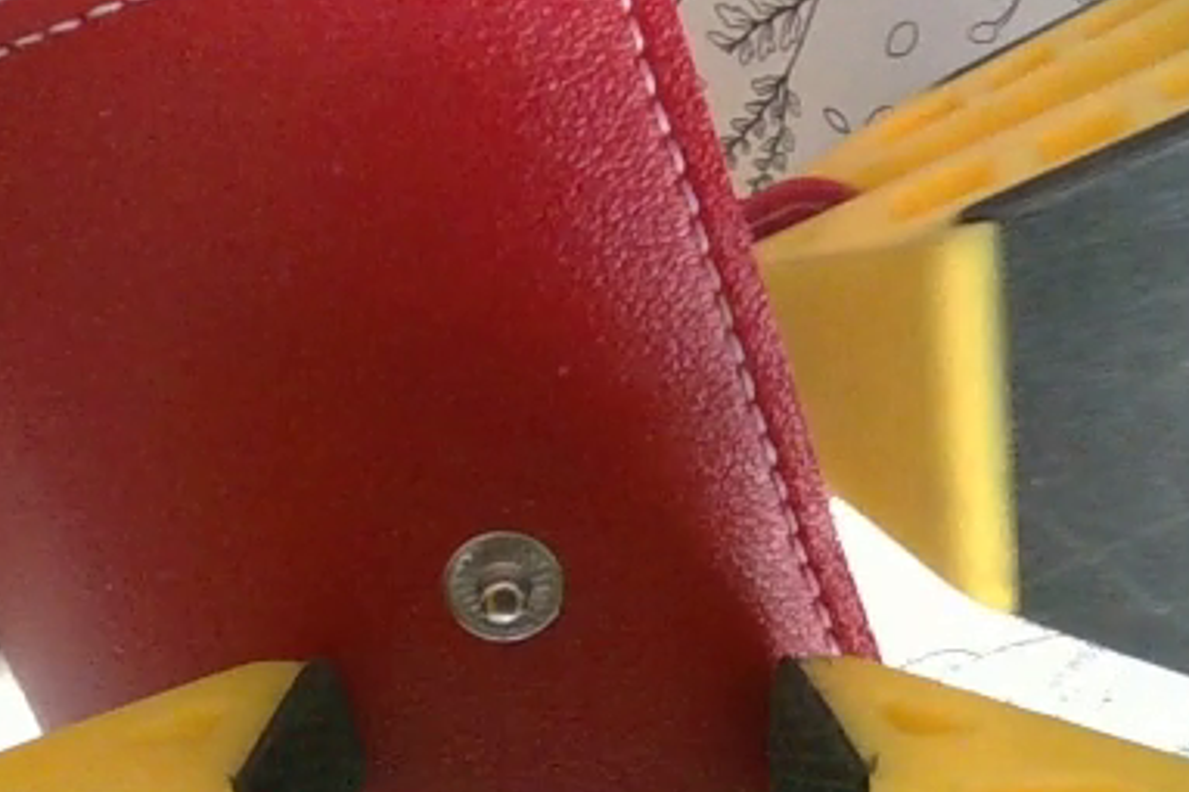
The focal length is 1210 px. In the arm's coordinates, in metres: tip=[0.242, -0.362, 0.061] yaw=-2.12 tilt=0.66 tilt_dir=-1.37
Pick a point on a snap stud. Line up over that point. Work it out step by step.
Snap stud: at (504, 588)
Going straight down, the gripper lands at: (555, 711)
Error right in the picture ≈ -0.005 m
Error up in the picture ≈ 0.010 m
Picture right, in the arm's axes = (cos(yaw), sin(yaw)) = (cos(-2.12), sin(-2.12)) = (-0.522, -0.853)
Picture up, in the arm's axes = (-sin(yaw), cos(yaw)) = (0.853, -0.522)
Move = error right × picture right + error up × picture up = -0.005 × (-0.522, -0.853) + 0.010 × (0.853, -0.522) = (0.011, -0.001) m
Goal = tip + move = (0.242, -0.362) + (0.011, -0.001) = (0.253, -0.363) m
Distance to move = √(0.011² + (-0.001)²) = 0.011 m
Lined up before the move (within 0.02 m)? 0.011 < 0.02, so yes
